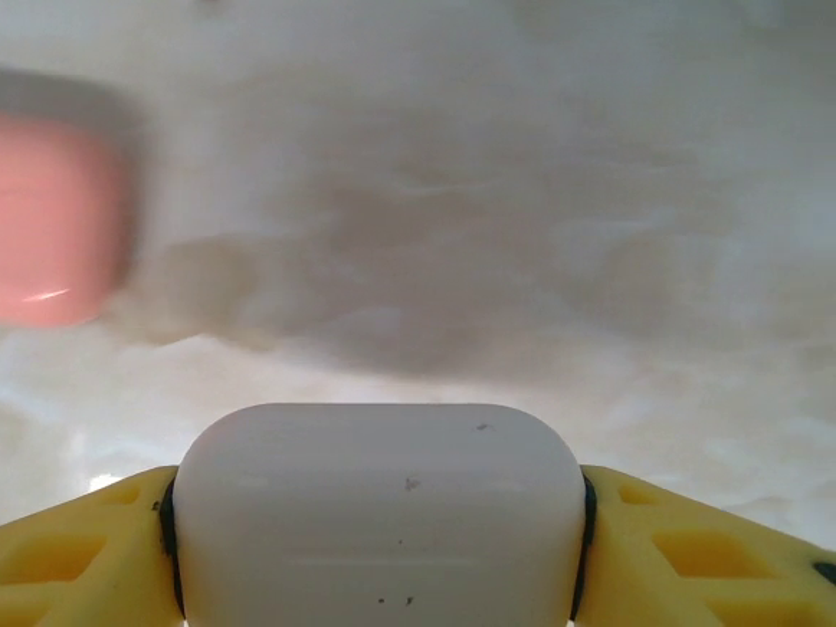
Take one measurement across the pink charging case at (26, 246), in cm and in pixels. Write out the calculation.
Actual size ≈ 4.4 cm
Edge pixels: (26, 117), (26, 325)
Size in the image = 325 - 117 = 208 px
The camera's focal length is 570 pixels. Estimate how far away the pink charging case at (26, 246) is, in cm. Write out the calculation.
Depth = focal length * actual size / size in the image = 570 * 4.4 / 208 = 12.1 cm
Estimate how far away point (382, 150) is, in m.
0.13
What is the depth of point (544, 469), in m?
0.08
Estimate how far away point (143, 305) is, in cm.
13.6
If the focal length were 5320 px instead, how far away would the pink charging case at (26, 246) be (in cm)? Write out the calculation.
Depth = focal length * actual size / size in the image = 5320 * 4.4 / 208 = 112.5 cm
